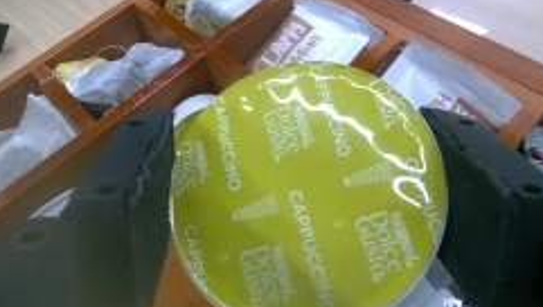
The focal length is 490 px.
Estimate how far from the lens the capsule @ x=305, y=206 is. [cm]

8.7 centimeters.

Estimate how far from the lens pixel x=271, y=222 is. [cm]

8.8 centimeters.

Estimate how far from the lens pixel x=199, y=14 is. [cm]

25.8 centimeters.

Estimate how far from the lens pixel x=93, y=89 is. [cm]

22.1 centimeters.

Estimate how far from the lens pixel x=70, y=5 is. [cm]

35.3 centimeters.

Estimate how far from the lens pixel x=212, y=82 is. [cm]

23.6 centimeters.

